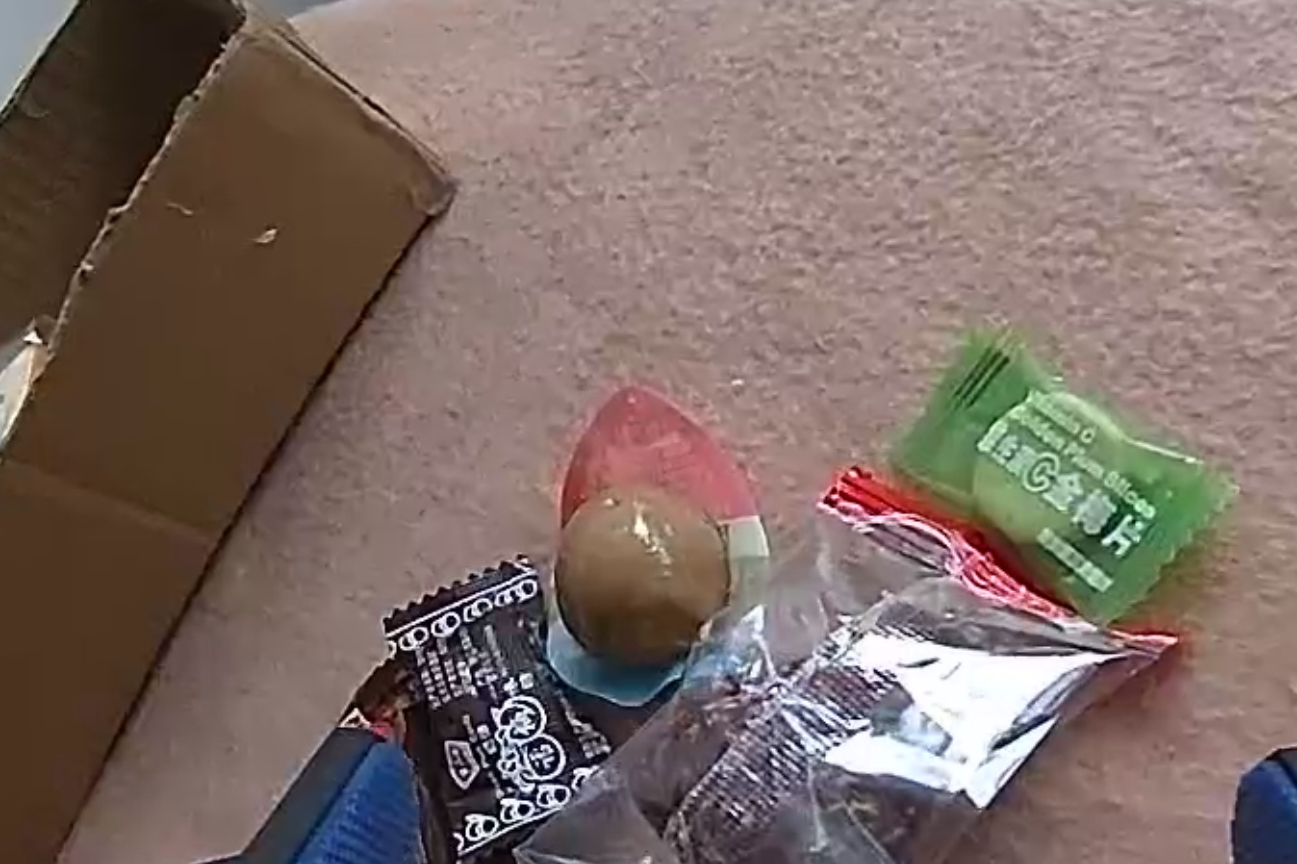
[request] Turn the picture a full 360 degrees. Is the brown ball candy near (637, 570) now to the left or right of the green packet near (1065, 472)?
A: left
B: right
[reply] A
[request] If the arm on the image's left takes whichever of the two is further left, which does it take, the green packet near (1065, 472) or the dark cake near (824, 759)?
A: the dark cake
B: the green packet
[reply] A
